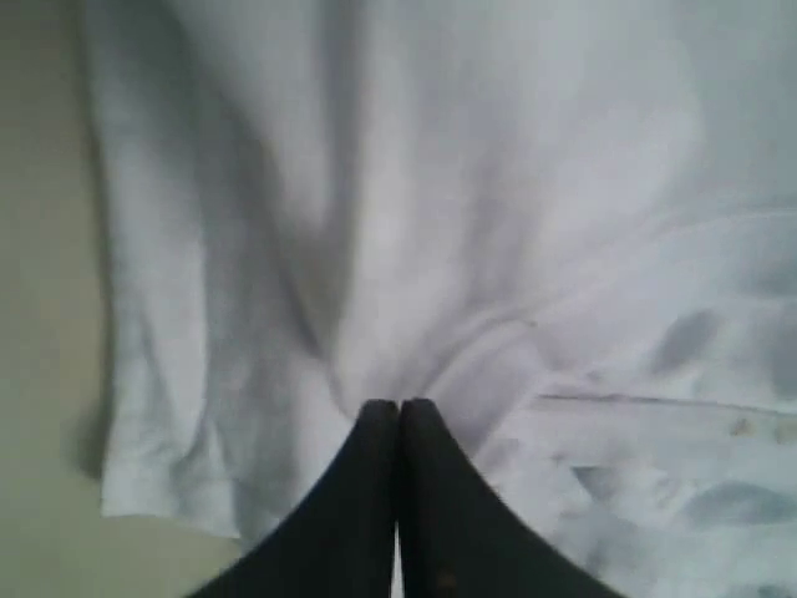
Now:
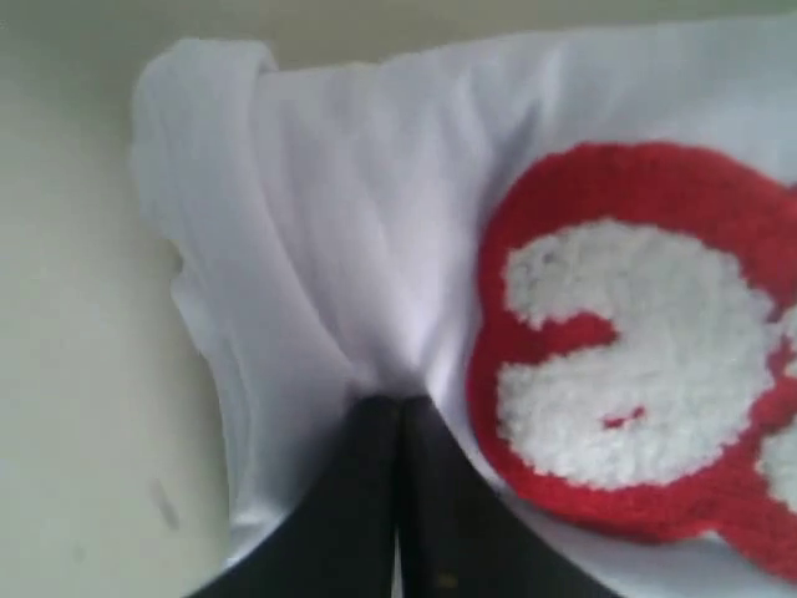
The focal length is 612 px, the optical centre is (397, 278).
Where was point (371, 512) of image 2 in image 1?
on the gripper
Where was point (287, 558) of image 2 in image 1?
on the gripper
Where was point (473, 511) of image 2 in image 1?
on the gripper
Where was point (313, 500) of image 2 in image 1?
on the gripper
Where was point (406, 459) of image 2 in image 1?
on the gripper
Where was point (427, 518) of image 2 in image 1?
on the gripper
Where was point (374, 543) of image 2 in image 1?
on the gripper
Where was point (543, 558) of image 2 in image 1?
on the gripper
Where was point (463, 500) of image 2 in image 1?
on the gripper
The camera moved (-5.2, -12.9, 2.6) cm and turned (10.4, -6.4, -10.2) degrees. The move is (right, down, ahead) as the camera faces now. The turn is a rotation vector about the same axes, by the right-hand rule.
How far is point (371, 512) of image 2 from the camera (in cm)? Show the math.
In image 1: it moves with the camera, so can't triangulate
Estimated depth ≈ 7.8 cm
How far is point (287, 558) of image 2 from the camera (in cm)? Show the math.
In image 1: it moves with the camera, so can't triangulate
Estimated depth ≈ 6.7 cm
